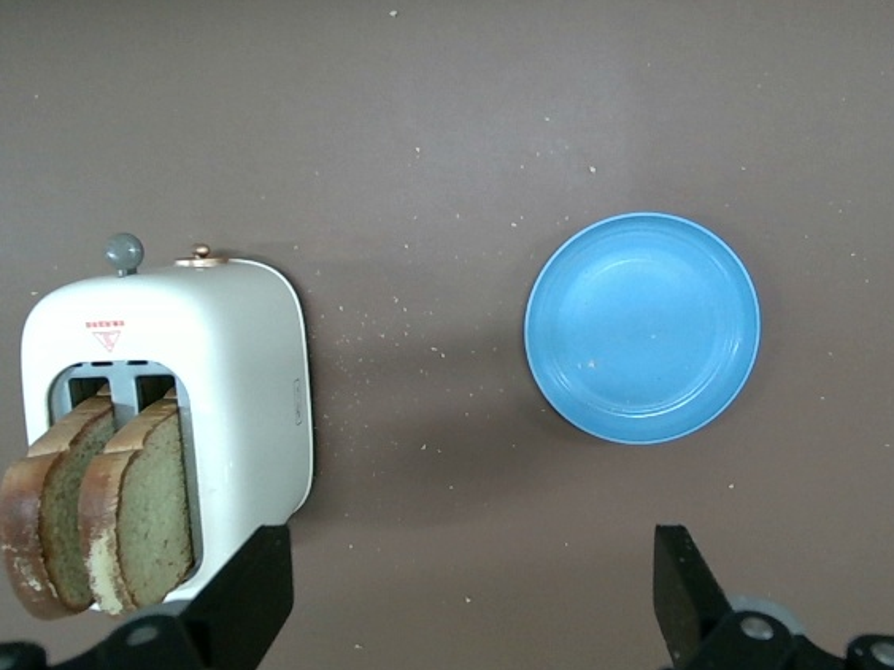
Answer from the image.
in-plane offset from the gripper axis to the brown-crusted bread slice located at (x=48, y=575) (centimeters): left: 23.5 / down: 9.4
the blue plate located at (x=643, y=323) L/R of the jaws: right
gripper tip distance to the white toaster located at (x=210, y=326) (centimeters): 28.7
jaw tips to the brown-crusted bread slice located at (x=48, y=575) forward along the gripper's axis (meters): 0.149
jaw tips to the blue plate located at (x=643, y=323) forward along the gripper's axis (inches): 14.7
